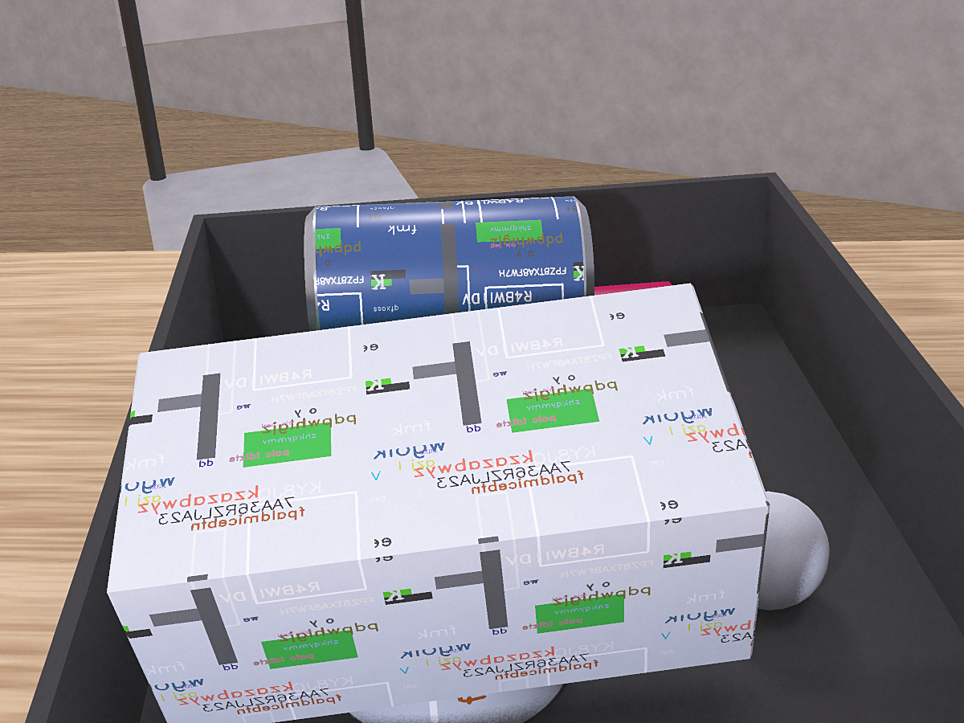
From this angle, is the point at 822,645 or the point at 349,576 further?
the point at 822,645

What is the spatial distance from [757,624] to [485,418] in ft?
0.504

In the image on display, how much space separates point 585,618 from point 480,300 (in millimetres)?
198

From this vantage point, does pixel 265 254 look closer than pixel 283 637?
No

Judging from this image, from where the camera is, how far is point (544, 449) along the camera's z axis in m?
0.368

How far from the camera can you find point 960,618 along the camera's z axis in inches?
17.97

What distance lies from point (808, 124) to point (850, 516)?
286.9cm

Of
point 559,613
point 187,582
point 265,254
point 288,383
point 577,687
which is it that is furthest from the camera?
point 265,254

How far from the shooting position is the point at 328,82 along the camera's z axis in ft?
12.759

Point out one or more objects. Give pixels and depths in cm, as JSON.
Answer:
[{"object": "can", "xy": [443, 258], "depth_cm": 53.8}]

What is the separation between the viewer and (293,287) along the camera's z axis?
2.201 feet

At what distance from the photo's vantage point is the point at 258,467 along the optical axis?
0.371m

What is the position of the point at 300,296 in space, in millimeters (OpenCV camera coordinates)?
(-95, -34, 673)

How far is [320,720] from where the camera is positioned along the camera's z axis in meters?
0.434

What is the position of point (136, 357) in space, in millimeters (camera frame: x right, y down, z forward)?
(-184, -2, 682)

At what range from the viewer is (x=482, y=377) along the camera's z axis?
0.391 metres

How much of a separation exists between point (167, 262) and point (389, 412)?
1.466ft

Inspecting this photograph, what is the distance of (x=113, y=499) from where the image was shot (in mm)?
429
